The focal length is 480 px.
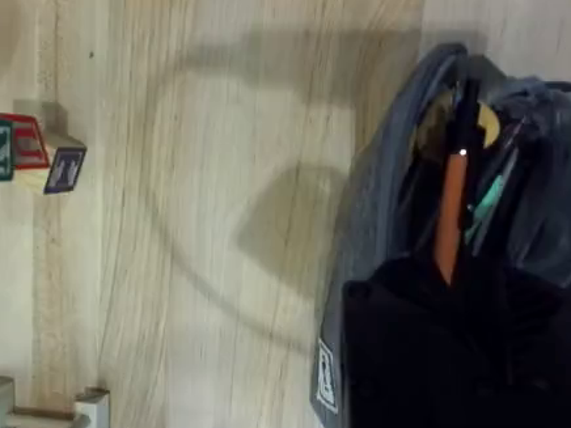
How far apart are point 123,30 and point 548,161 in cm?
24.9

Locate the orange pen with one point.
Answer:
(449, 212)

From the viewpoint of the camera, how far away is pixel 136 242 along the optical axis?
1.027 feet

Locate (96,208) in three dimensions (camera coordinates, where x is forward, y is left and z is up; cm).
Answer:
(31.4, 11.8, 0.3)

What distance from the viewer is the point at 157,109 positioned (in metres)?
0.30

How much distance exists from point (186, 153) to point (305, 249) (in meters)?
0.09

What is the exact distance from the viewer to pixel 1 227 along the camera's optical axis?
32.6cm

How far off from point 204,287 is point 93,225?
3.16 inches

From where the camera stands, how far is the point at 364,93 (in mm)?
277

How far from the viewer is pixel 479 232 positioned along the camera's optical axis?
251 millimetres

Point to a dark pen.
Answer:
(469, 111)

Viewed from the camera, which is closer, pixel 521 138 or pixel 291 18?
pixel 521 138

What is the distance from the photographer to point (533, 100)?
0.754ft

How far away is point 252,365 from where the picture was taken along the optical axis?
12.29 inches

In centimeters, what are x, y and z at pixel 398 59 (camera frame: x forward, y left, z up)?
(27.2, -6.5, 8.9)

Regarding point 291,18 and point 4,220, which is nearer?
point 291,18

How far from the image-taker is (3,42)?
0.31m

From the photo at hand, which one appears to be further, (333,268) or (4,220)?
(4,220)

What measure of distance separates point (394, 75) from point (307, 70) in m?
0.05
